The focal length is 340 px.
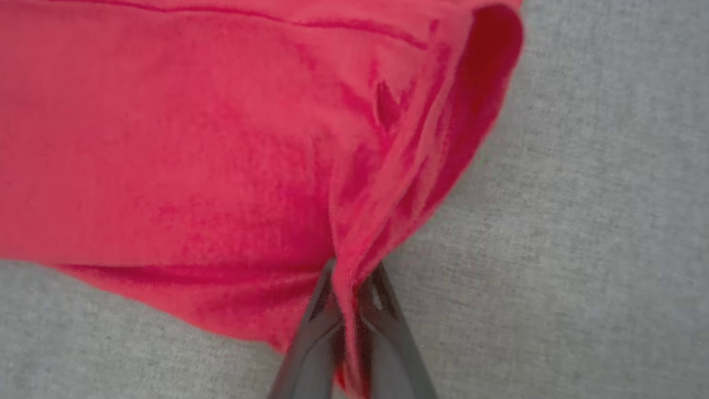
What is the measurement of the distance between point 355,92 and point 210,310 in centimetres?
7.9

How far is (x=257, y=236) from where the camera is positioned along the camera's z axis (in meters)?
0.10

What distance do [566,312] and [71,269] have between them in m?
0.15

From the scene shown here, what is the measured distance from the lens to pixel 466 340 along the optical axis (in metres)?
0.10

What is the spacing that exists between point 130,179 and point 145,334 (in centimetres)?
5.0

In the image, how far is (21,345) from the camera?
10.6 cm

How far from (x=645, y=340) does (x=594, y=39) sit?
0.09 m

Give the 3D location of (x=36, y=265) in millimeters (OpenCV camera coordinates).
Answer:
(-107, 22, 108)

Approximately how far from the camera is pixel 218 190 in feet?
0.34

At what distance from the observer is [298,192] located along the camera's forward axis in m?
0.10

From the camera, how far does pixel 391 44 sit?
0.335 ft

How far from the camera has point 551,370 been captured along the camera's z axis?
97mm

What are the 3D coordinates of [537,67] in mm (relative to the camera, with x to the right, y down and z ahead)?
(57, -41, 108)

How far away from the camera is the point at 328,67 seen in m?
0.10

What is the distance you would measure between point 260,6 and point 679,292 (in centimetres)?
15.1

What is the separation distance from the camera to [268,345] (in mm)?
101

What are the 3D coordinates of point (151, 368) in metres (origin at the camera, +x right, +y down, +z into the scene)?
(-0.066, 0.055, 0.106)

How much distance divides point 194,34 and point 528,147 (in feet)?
0.36
